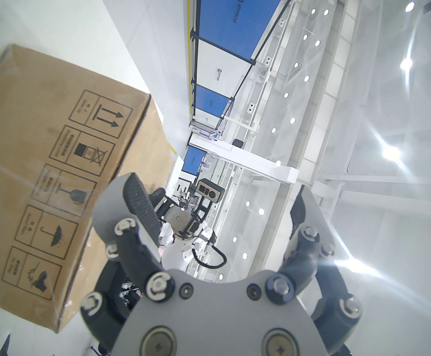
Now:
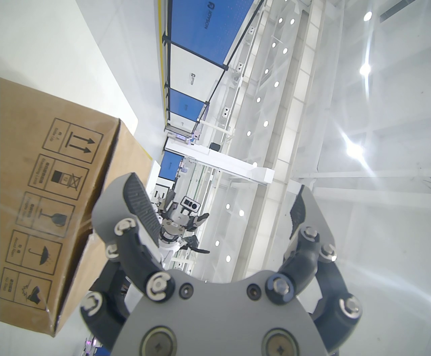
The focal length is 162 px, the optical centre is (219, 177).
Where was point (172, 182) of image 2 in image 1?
[194, 177]
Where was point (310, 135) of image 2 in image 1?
[341, 134]
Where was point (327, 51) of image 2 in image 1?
[363, 44]
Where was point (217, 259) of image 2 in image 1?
[233, 256]
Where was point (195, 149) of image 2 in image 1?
[218, 145]
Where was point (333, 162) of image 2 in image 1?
[365, 165]
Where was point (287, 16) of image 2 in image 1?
[320, 6]
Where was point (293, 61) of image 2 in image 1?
[326, 54]
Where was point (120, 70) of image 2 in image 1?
[149, 67]
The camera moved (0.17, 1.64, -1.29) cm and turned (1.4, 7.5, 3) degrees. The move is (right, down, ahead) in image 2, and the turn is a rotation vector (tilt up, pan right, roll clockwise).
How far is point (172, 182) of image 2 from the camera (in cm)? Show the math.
Same point in image 1: (194, 177)
Lens distortion: small
Without the rotation = (194, 177) rotated by (-1.4, -7.5, -3) degrees = (172, 183)
Parallax in y = 183 - 182 = 1 px, too small to triangulate
Estimated depth ≈ 665.6 cm
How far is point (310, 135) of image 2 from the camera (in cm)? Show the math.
Same point in image 1: (341, 134)
Lens distortion: small
Without the rotation = (341, 134) rotated by (-1.4, -7.5, -3) degrees = (308, 136)
Parallax in x = 308 - 310 = -2 px, too small to triangulate
Estimated depth ≈ 500.7 cm
